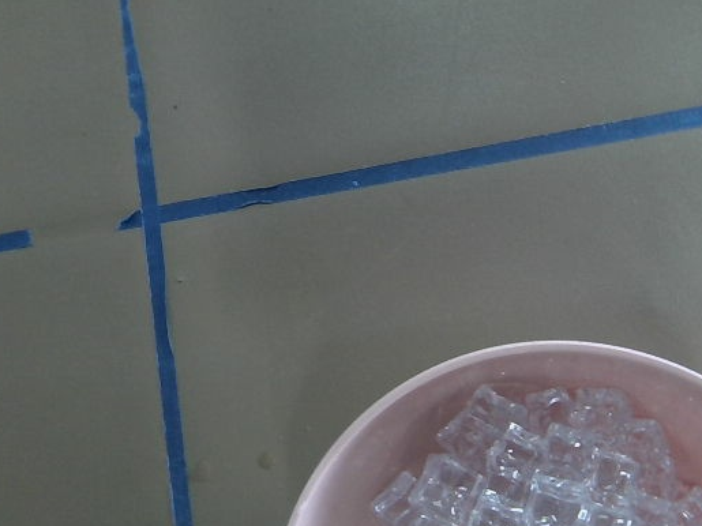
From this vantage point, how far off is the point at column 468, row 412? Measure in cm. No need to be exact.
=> Estimated at 27 cm.
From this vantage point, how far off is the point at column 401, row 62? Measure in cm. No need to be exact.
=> Estimated at 34 cm.
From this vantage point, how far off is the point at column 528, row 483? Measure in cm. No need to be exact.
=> Estimated at 26 cm.
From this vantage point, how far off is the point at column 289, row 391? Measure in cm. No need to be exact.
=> Estimated at 33 cm.
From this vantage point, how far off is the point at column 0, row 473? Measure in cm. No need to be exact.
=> Estimated at 35 cm.
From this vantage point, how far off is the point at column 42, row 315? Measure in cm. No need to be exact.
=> Estimated at 36 cm.
